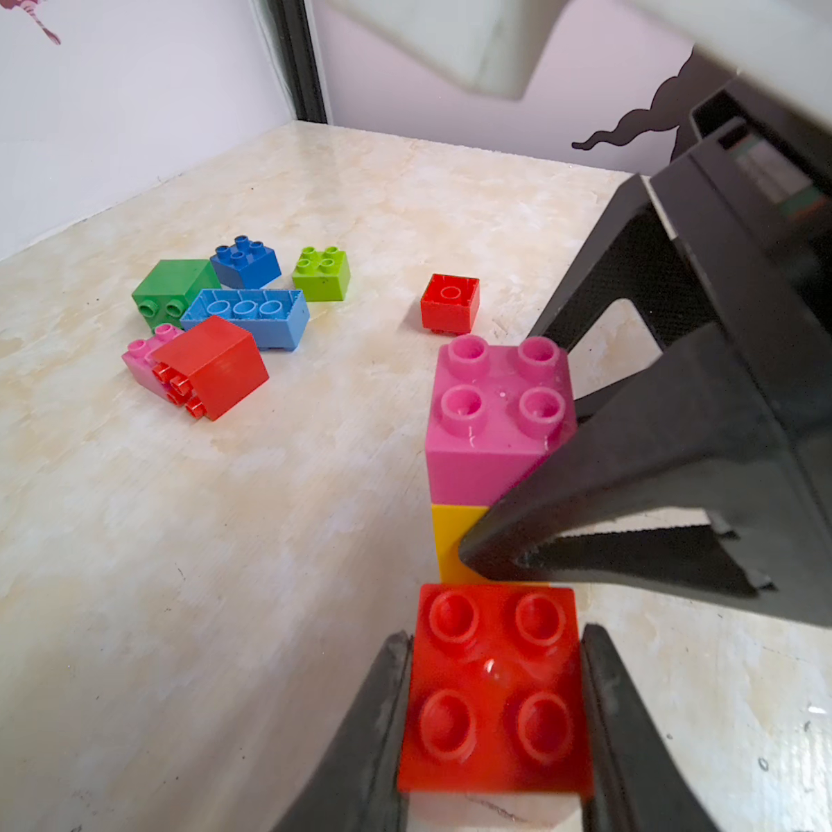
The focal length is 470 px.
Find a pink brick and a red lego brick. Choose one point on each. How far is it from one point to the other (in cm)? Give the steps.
Pink brick: at (498, 412), depth ≈ 9.9 cm
Red lego brick: at (496, 691), depth ≈ 8.2 cm
Offset in the image plane ≈ 4.6 cm
Depth offset = 9.9 - 8.2 = 1.7 cm
Total distance = sqrt(offset in the image plane^2 + depth offset^2) = sqrt(4.6^2 + 1.7^2) = 4.9 cm
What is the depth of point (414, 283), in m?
0.346
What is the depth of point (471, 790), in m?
0.075
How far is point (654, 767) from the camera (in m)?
0.062
